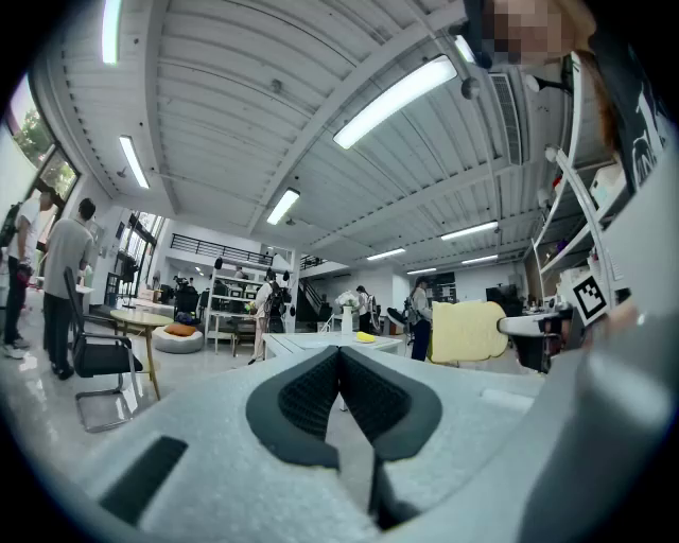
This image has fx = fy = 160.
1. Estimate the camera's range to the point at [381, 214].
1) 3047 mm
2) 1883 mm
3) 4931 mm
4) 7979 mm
1) 3047 mm
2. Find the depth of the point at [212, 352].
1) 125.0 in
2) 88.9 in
2) 88.9 in
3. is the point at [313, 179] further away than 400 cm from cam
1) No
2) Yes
1) No
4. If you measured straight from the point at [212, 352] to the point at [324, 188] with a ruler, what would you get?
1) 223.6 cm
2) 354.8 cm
2) 354.8 cm
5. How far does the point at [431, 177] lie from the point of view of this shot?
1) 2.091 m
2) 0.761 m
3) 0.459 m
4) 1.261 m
1) 2.091 m
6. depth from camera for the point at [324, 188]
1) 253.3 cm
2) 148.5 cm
1) 253.3 cm
